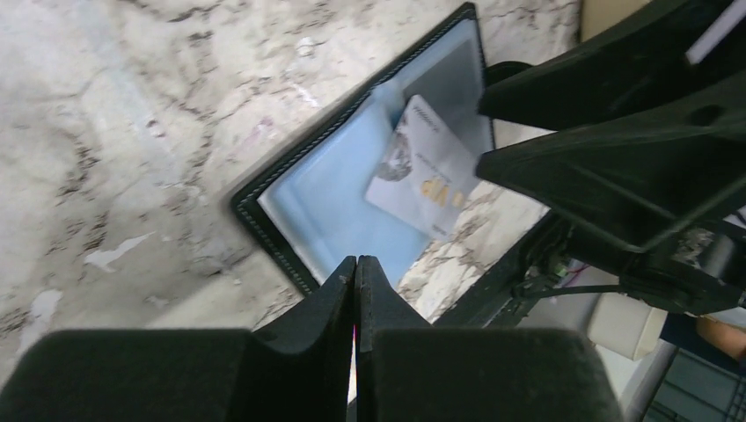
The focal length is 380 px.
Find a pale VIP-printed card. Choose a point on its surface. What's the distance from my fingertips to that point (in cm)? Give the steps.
Where the fingertips would meet: pixel (357, 263), depth: about 14.9 cm
Pale VIP-printed card: pixel (423, 184), depth: about 20.0 cm
Forward = object depth - fingertip depth = 20.0 - 14.9 = 5.1 cm
Right of the fingertips: about 3.2 cm
Down from the fingertips: about -3.5 cm
Distance = sqrt(forward^2 + right^2 + down^2) = sqrt(5.1^2 + 3.2^2 + (-3.5)^2) = 7.0 cm
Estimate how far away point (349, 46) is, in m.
0.16
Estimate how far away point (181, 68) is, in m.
0.12
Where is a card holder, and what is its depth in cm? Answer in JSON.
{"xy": [299, 206], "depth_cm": 15.3}
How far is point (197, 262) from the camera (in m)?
0.14
